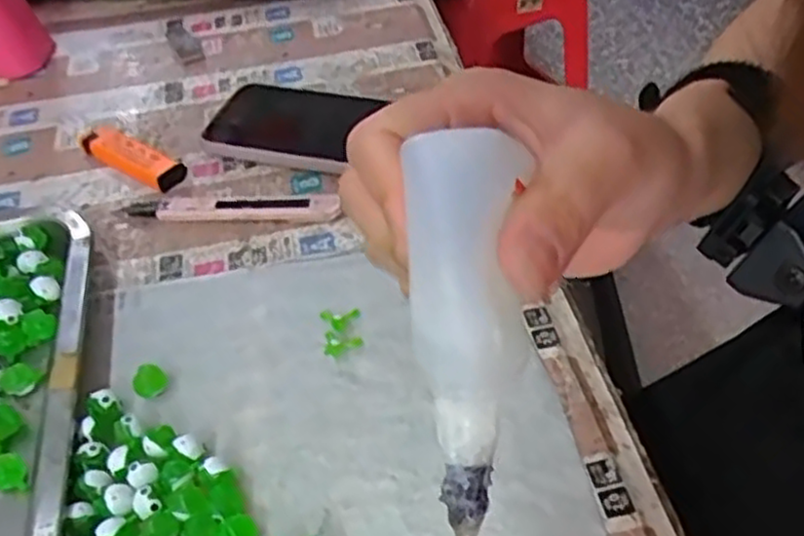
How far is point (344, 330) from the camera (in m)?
0.377
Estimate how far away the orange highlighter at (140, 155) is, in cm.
47.7
